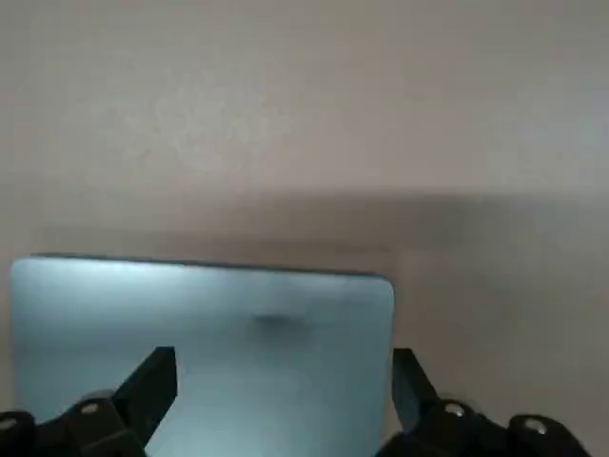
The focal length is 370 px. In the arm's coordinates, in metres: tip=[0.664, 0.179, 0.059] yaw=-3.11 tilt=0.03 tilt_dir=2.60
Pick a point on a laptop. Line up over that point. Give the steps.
Laptop: pixel (282, 351)
Going straight down, the gripper lands at: (290, 309)
Offset right in the image: about -0.006 m
Offset up in the image: about -0.025 m
Image right, in the arm's axes = (cos(yaw), sin(yaw)) = (cos(-3.11), sin(-3.11)) = (-1.000, -0.032)
Image up, in the arm's axes = (-sin(yaw), cos(yaw)) = (0.032, -1.000)
Move = offset right * image right + offset up * image up = -0.006 * (-1.000, -0.032) + (-0.025) * (0.032, -1.000) = (0.005, 0.025) m
New position = tip + move = (0.664, 0.179) + (0.005, 0.025) = (0.669, 0.204) m
Distance to move = sqrt(0.005^2 + 0.025^2) = 0.025 m
Lined up before moving (within 0.02 m)? 0.025 >= 0.02, so no
